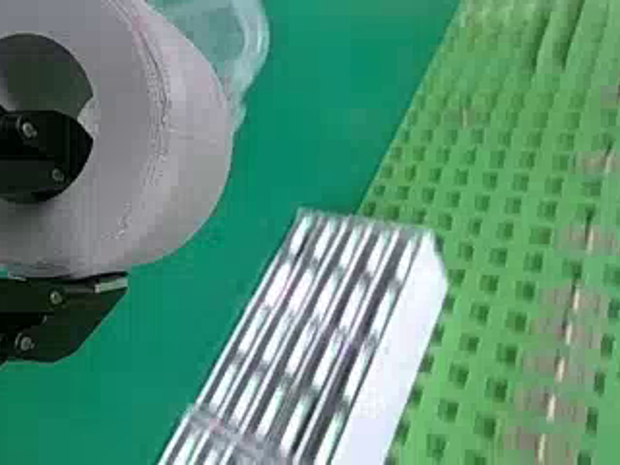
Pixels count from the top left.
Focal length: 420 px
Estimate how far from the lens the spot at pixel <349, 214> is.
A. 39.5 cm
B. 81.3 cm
B

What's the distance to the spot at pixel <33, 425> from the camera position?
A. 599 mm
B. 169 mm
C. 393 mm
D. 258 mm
C

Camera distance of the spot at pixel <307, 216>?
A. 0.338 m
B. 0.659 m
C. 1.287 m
B

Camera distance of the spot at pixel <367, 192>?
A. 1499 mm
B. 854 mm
B

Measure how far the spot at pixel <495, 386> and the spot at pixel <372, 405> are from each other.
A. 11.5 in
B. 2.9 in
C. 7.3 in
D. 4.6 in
C

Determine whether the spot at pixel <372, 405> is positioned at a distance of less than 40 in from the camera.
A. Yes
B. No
A

